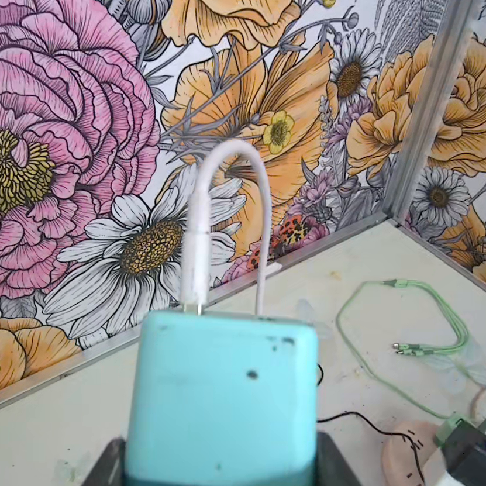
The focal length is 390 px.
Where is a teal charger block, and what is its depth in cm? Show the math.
Position in the image: (222, 437)
Opposite edges: (129, 426), (316, 442)
Span in pixels = sqrt((316 - 129)**2 + (442 - 426)**2) = 188 px
Actual span ~ 4.0 cm
Distance from the camera = focal length * actual span / span in pixels = 390 * 4.0 / 188 = 8.3 cm
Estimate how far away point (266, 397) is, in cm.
8.3
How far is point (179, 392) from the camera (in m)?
0.084
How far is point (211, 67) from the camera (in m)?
0.494
